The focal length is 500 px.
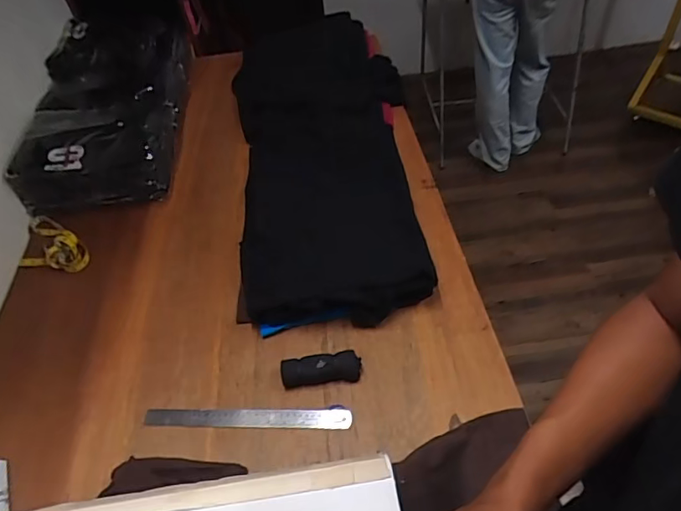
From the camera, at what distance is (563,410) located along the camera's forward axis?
39.1cm

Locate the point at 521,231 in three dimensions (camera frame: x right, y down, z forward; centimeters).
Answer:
(78.6, -10.3, 213.2)

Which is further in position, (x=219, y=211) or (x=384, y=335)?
(x=219, y=211)

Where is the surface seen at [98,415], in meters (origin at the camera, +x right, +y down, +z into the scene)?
(-0.385, 0.256, 0.796)

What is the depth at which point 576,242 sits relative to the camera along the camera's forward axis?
2.089 m

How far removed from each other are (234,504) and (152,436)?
0.290m

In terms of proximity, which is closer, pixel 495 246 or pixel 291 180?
pixel 291 180

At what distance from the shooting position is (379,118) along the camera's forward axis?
48.69 inches

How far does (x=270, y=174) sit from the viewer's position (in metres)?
1.224

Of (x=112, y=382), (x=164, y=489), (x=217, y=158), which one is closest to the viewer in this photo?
(x=164, y=489)

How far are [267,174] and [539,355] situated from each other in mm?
1120

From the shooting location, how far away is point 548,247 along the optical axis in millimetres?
2069

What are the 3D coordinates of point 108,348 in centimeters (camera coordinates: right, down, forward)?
(-41.2, 16.5, 89.0)

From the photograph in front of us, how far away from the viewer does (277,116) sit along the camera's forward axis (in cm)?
125.4

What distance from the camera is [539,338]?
1.739 m

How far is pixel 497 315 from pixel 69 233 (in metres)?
1.390

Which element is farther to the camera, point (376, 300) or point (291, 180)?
point (291, 180)

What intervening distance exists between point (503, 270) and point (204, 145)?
1244 millimetres

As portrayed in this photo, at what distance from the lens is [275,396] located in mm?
795

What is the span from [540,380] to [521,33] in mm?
1425

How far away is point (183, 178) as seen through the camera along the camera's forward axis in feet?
3.886

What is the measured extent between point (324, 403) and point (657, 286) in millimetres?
512

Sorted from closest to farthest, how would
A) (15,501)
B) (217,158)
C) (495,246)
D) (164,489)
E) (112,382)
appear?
(164,489)
(15,501)
(112,382)
(217,158)
(495,246)
